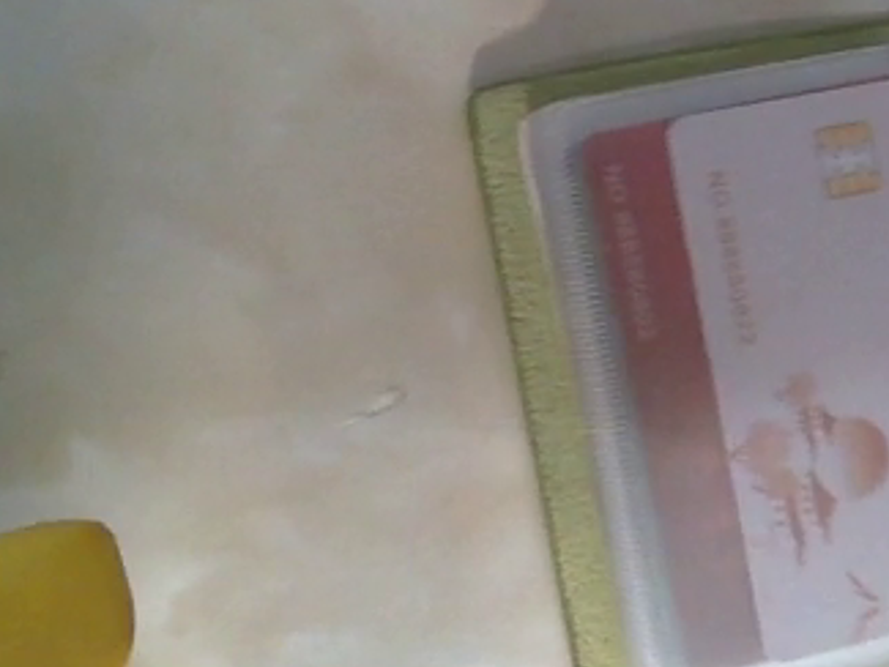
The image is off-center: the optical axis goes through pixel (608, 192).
I'm trying to figure out where the pale credit card is compared to the tips of the gripper fingers. Can you give me x, y, z in m? The axes follow the camera: x forward, y left, z up.
0.072, -0.036, 0.031
